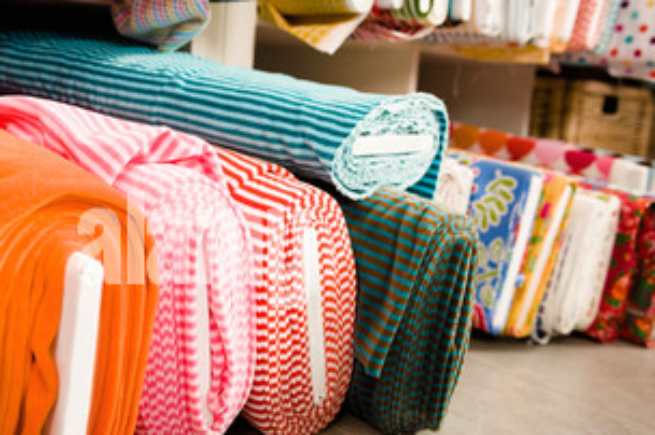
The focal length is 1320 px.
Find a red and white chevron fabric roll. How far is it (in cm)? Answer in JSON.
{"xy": [296, 298], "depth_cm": 109.5}
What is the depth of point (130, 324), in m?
0.971
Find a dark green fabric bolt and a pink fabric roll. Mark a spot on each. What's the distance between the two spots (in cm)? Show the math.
Dark green fabric bolt: pixel (410, 309), depth ≈ 112.9 cm
Pink fabric roll: pixel (179, 242), depth ≈ 102.3 cm
Offset across the image ≈ 20.3 cm
Depth offset = 112.9 - 102.3 = 10.6 cm
Total distance = sqrt(offset across the image^2 + depth offset^2) = sqrt(20.3^2 + 10.6^2) = 22.9 cm
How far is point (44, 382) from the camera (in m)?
0.927
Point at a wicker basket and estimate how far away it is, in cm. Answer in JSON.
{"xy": [608, 117], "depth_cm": 201.0}
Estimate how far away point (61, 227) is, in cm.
94.9
